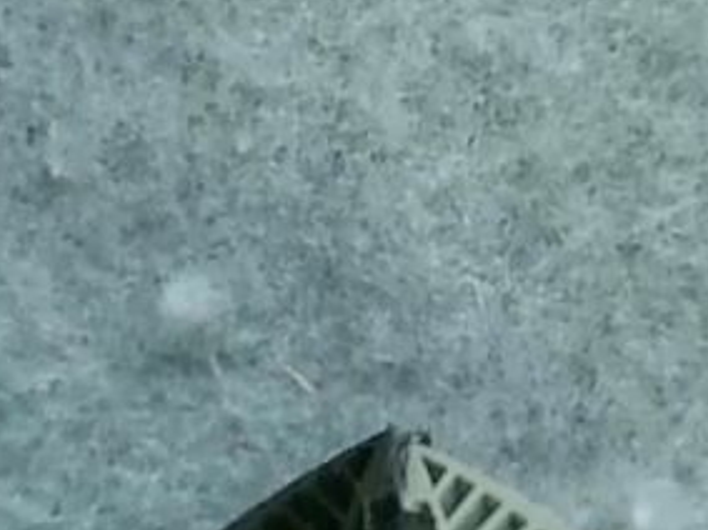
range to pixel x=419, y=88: 13 cm
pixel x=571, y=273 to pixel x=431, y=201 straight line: 2 cm
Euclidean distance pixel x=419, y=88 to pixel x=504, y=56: 1 cm
